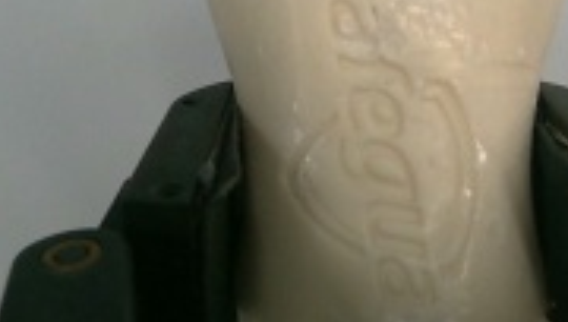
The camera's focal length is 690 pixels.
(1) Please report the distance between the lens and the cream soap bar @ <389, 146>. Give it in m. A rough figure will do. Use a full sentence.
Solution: The camera sees the cream soap bar @ <389, 146> at a depth of 0.08 meters.
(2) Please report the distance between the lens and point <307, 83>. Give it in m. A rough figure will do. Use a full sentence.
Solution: The camera sees point <307, 83> at a depth of 0.08 meters.
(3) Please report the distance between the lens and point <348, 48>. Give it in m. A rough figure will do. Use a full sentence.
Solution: The camera sees point <348, 48> at a depth of 0.08 meters.
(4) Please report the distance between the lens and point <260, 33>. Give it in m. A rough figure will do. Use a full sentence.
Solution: The camera sees point <260, 33> at a depth of 0.09 meters.
